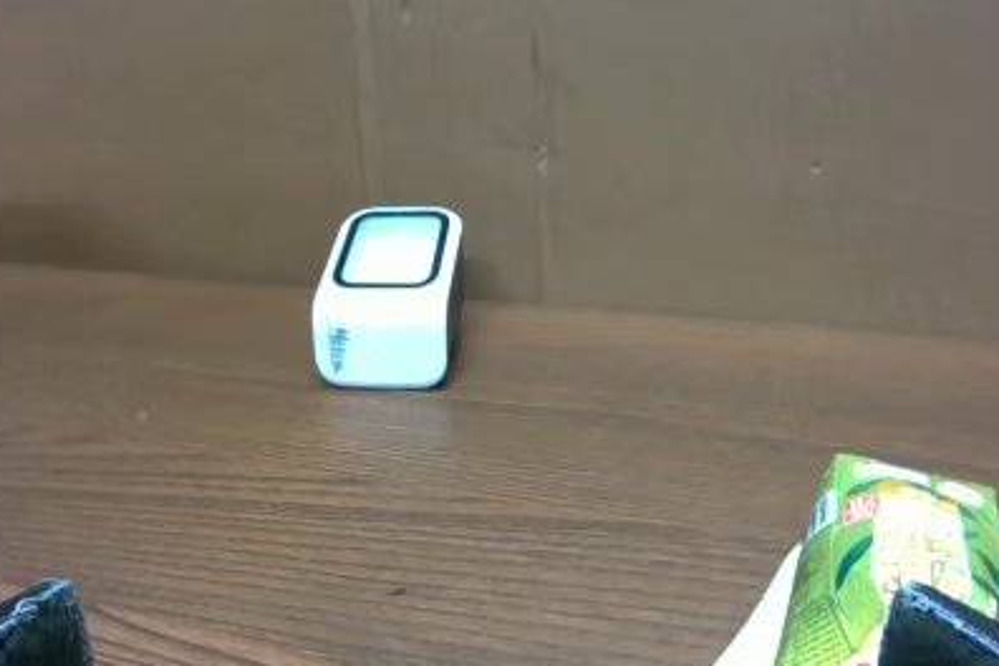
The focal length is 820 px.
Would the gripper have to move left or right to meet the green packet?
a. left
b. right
b.

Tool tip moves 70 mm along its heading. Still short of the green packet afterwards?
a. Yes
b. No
a.

